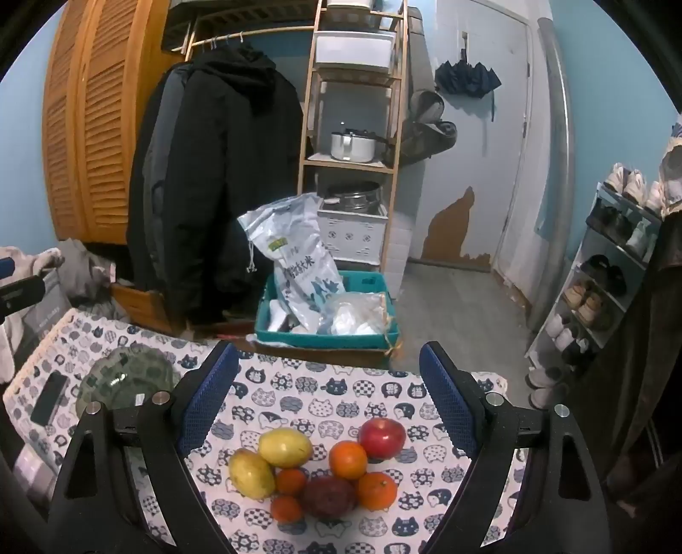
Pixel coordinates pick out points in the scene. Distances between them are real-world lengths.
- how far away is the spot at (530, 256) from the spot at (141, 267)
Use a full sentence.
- The spot at (141, 267) and the spot at (530, 256) sit about 201 cm from each other.
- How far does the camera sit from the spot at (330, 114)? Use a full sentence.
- The image puts the spot at (330, 114) at a depth of 91 cm.
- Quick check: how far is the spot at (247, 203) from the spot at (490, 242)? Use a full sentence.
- The spot at (490, 242) lies at a distance from the spot at (247, 203) of about 166 cm.
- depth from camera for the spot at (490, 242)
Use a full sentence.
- The spot at (490, 242) appears at a camera distance of 161 cm.
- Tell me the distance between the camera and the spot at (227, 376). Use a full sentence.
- The distance from the camera to the spot at (227, 376) is 10 cm.
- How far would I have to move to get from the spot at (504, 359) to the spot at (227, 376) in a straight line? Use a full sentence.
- The segment joining the spot at (504, 359) and the spot at (227, 376) has a length of 129 cm.
